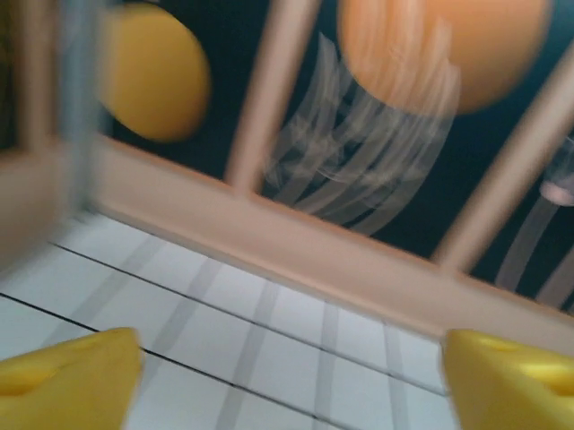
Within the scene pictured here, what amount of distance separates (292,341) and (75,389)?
0.434 m

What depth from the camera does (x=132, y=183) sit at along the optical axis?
591 mm

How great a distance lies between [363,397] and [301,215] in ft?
0.877

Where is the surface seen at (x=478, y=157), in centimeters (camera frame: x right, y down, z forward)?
(26.0, -8.1, 47.5)

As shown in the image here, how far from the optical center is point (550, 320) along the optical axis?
560 millimetres

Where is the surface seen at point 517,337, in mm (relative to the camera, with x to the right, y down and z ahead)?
(386, 200, 583)

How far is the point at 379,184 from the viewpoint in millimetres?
517

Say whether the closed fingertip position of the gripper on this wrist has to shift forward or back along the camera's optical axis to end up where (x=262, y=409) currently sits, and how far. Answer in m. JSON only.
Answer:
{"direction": "forward", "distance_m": 0.290}

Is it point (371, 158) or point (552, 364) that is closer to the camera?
point (552, 364)

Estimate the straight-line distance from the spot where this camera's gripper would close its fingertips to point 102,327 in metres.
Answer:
0.389

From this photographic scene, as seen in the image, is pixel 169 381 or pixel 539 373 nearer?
pixel 539 373

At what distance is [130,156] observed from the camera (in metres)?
0.570

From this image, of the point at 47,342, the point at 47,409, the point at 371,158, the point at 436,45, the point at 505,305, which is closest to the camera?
the point at 47,409

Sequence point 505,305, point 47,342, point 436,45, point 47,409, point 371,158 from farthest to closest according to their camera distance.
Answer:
1. point 505,305
2. point 371,158
3. point 436,45
4. point 47,342
5. point 47,409

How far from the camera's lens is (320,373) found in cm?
44.8

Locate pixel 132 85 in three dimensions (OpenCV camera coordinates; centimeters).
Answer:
(-22.5, -19.3, 51.7)

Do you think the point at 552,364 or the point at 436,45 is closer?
the point at 552,364

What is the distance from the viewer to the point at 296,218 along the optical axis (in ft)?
1.852

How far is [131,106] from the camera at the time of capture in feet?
1.744

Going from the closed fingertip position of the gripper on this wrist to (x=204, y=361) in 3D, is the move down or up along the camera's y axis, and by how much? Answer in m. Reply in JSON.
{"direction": "down", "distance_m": 0.134}

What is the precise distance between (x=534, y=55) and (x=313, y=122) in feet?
0.894

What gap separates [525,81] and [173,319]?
20.63 inches

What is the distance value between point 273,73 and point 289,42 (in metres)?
0.044

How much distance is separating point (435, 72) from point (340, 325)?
0.372 metres

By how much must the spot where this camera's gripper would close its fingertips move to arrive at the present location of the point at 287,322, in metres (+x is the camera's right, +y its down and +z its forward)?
(0.002, 0.115, 0.411)

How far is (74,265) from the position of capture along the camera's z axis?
470mm

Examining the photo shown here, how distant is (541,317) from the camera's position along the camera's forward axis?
1.838 feet
